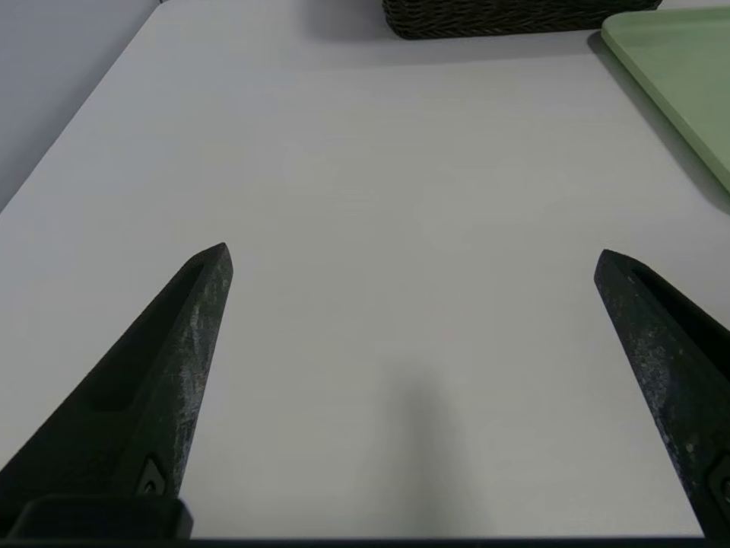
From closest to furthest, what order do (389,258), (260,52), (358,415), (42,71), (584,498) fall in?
(584,498), (358,415), (389,258), (42,71), (260,52)

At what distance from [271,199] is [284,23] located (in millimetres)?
281

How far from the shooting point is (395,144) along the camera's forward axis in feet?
1.06

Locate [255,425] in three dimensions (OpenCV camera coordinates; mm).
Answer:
(-43, 60, 194)

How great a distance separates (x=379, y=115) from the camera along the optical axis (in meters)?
0.35

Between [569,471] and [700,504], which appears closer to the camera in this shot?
[700,504]

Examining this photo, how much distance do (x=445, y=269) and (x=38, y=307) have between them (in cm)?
20.3

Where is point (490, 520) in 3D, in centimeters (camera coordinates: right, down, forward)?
(4.3, 8.3, 16.3)

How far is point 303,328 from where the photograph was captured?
22.5 cm

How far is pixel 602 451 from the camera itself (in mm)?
176

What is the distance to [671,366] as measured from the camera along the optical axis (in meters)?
0.09

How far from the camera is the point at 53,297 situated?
249mm

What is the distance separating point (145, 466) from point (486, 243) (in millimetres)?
210

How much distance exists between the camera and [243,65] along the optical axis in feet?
1.39

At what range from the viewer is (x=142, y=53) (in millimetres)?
456

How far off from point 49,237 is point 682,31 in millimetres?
503

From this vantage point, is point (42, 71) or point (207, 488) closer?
point (207, 488)

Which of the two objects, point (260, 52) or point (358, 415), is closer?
point (358, 415)

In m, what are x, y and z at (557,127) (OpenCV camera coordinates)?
(0.129, -0.098, 0.325)

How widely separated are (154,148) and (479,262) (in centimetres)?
23.8

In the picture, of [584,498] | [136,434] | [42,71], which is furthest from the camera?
[42,71]

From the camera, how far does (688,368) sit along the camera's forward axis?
0.276ft

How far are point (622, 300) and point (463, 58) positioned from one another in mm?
349
